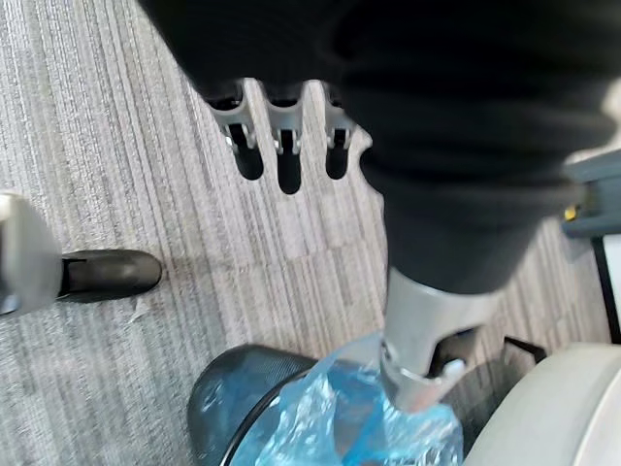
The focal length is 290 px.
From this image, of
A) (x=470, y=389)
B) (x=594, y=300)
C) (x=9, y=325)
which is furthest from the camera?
(x=594, y=300)

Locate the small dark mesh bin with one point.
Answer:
(224, 397)

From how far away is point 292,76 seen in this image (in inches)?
2.47

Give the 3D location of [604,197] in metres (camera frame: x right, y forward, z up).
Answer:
(1.045, 1.089, 0.155)

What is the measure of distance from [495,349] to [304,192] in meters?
0.73

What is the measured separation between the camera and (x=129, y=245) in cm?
40.8

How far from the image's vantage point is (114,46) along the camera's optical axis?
429 mm

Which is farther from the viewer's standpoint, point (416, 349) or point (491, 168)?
point (416, 349)

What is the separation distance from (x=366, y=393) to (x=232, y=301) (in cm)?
29.1

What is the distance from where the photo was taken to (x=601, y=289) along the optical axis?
4.631 feet

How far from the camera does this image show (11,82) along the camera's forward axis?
0.36 m

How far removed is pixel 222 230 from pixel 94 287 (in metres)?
0.18

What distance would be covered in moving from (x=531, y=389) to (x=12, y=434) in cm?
81.1

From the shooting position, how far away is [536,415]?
0.51 m

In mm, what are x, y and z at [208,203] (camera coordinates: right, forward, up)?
(-181, 470, 58)

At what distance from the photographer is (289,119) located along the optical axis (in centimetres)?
14.2

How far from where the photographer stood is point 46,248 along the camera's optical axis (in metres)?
0.25

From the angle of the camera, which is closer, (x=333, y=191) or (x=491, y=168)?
(x=491, y=168)
